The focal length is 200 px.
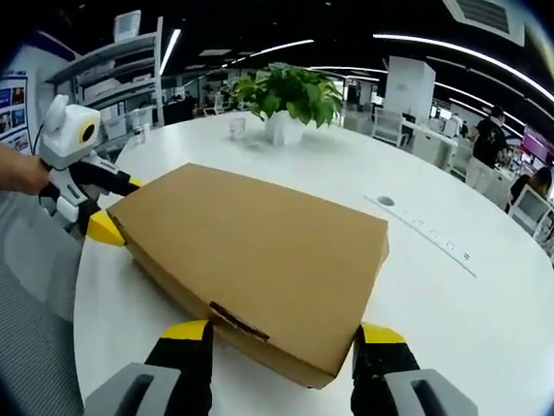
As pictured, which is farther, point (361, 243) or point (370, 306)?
point (370, 306)

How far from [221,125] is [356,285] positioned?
3.928 feet

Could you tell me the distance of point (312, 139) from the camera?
817 millimetres

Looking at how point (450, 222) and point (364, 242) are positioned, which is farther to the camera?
point (450, 222)

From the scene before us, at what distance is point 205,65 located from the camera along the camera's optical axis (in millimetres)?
5085

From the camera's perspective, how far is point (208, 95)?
5444mm

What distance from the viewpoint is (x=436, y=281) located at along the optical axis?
0.22 m

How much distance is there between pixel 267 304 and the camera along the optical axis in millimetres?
100

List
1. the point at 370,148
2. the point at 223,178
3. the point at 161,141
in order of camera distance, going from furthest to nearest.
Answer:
the point at 161,141, the point at 370,148, the point at 223,178

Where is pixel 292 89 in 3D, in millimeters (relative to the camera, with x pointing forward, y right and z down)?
(565, 48, -372)

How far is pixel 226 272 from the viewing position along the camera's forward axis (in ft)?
0.39

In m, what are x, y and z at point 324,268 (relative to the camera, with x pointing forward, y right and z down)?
(0.123, 0.030, 0.038)

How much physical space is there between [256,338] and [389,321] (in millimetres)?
174

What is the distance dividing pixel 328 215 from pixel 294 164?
0.40 m

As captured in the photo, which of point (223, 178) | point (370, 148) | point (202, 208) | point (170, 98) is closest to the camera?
point (202, 208)

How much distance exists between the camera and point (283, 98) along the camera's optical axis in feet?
1.89

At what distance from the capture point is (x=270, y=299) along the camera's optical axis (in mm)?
104

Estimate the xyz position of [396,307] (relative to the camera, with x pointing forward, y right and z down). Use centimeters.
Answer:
(19.1, 14.2, 11.5)

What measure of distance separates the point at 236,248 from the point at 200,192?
0.10 meters

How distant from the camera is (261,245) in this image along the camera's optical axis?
14.0cm

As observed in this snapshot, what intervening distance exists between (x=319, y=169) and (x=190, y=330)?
1.628ft

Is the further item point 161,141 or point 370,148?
point 161,141

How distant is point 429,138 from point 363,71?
3973 millimetres
